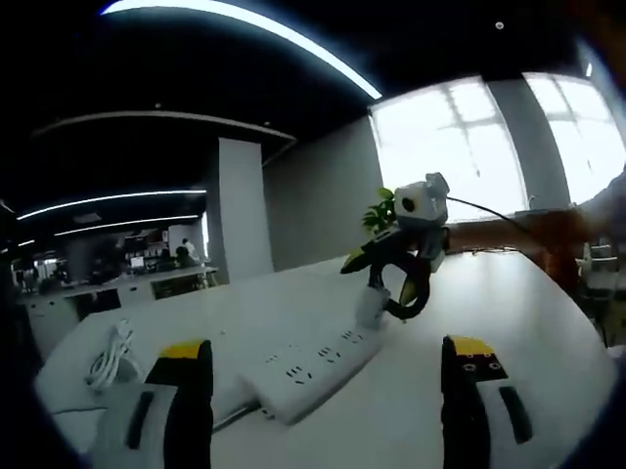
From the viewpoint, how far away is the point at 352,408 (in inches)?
5.47

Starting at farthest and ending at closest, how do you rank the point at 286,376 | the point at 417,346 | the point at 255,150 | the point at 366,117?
the point at 255,150 → the point at 366,117 → the point at 417,346 → the point at 286,376

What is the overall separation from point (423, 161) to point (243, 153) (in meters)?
2.438

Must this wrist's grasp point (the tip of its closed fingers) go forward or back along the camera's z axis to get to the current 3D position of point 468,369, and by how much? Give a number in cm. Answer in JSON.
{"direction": "back", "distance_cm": 6.3}

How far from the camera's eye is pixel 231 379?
192mm

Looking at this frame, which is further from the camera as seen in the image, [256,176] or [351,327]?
[256,176]

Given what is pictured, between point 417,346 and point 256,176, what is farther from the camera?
point 256,176

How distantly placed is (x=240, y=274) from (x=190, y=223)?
3.034m

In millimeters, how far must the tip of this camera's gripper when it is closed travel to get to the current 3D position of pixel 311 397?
91

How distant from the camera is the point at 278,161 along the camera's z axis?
353.5cm

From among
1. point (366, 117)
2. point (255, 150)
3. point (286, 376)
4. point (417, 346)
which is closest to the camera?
point (286, 376)

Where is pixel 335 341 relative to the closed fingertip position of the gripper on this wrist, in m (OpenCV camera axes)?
(0.018, 0.061, 0.101)

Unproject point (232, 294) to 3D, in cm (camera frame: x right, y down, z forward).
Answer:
(-32.3, 17.2, 67.6)

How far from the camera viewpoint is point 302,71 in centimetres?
166.7

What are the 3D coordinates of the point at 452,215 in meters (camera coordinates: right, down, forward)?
(1.399, -0.335, 1.904)

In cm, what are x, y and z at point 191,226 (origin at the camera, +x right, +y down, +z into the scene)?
(-327.4, -50.4, 439.3)

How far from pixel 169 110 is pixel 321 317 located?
279.4 centimetres

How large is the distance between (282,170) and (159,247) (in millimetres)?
3456

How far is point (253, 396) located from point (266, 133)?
321.8 centimetres

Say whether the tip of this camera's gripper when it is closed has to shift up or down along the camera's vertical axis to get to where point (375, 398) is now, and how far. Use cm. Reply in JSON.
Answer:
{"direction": "down", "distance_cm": 8.9}

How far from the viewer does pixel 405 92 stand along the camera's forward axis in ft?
6.395

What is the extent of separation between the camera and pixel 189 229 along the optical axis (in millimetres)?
4353

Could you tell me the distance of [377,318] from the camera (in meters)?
0.250

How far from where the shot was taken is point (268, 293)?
0.645 metres

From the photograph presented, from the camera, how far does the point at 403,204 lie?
0.931 ft

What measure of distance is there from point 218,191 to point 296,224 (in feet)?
4.516

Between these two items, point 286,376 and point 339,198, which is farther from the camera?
point 339,198
